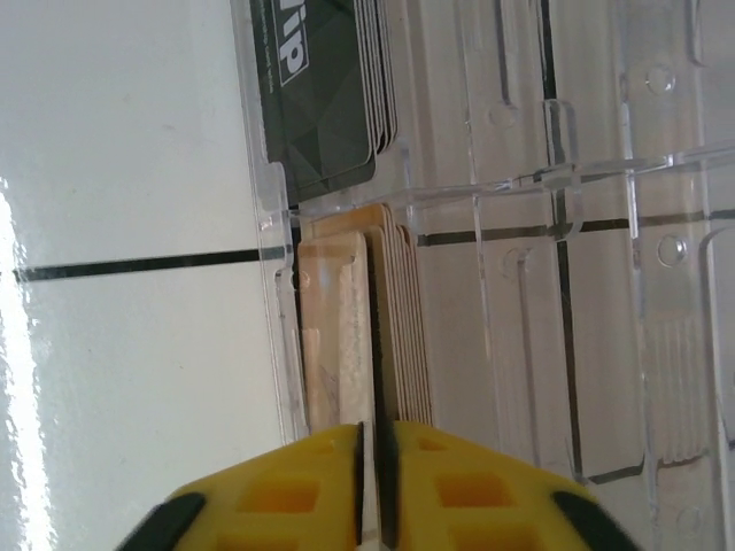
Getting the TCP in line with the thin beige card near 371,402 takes 0.001 metres left and 0.007 metres up.
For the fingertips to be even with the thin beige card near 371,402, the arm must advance 0.006 metres.
